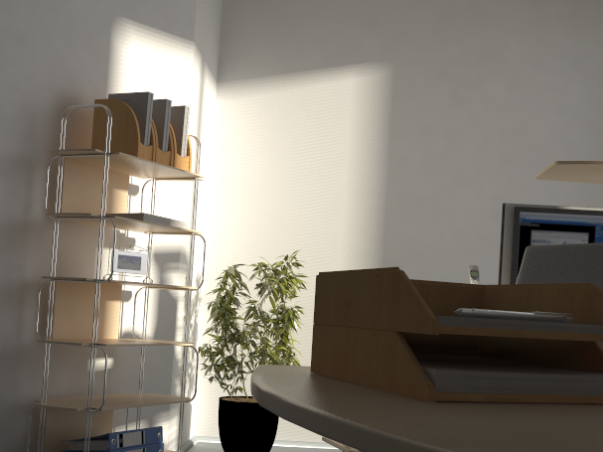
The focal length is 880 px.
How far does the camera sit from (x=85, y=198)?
3.86 meters

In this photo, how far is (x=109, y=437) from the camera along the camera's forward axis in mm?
3520

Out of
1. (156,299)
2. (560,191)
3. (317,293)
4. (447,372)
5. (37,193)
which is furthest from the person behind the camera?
(560,191)

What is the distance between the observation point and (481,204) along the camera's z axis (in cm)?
527

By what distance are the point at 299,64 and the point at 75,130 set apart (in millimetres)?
1873

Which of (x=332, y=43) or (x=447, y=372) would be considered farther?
(x=332, y=43)

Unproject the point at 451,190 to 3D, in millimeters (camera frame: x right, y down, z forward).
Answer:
(906, -217, 5290)

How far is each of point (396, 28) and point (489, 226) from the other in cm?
132

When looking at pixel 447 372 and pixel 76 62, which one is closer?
pixel 447 372

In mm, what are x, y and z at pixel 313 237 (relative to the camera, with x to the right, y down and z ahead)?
(74, 73, 5300)

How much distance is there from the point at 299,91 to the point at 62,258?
208 centimetres

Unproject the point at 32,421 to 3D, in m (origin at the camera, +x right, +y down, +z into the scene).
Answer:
(-1.10, 0.81, 3.68)

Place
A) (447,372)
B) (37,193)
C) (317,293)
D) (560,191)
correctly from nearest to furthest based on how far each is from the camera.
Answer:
(447,372), (317,293), (37,193), (560,191)

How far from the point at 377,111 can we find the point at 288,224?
868 mm

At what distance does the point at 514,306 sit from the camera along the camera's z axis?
101cm

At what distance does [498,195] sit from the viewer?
17.3 feet

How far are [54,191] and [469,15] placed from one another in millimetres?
2836

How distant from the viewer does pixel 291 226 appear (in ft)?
17.4

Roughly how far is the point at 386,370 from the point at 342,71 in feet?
15.5

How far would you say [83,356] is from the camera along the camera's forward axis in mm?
3936

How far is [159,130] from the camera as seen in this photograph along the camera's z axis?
12.7 ft

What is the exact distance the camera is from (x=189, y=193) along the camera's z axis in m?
4.69

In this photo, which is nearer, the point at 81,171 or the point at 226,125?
the point at 81,171
